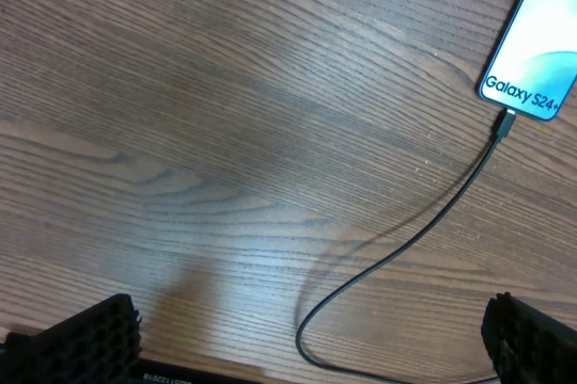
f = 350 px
Which way should the end effector shift to line up with the phone @ 556,27, left or right?
right
How far to go forward till I'm level with the phone @ 556,27? Use inches.
about 8.7 in
In the image seen by the wrist camera, must the arm shift upward or downward to aim at the phone @ 556,27?
up
